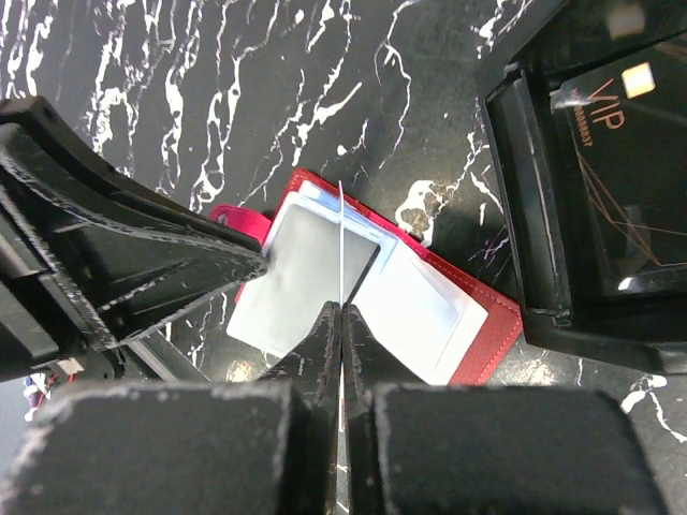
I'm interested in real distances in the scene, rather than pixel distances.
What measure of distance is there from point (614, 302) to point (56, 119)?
24.4cm

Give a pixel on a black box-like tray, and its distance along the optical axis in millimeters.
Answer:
[515,216], 172 millimeters

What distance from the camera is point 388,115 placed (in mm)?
233

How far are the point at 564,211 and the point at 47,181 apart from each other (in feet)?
0.630

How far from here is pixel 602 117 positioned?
0.169m

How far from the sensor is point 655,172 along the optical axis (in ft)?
0.529

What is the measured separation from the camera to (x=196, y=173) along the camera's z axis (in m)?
0.311

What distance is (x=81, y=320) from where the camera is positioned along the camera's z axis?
0.579 feet

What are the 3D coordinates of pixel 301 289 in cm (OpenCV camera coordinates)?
(-2.6, 1.5, 23.2)

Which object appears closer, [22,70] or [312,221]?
[312,221]

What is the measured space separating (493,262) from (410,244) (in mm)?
44

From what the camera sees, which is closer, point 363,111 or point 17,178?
point 17,178

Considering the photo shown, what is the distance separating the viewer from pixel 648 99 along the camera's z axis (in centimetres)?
16.1

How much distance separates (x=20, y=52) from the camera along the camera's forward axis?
0.429 m

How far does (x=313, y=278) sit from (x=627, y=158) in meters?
0.153

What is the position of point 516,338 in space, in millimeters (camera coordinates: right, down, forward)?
(83, 38, 206)

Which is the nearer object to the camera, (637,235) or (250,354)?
(637,235)

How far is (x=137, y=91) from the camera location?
1.115ft
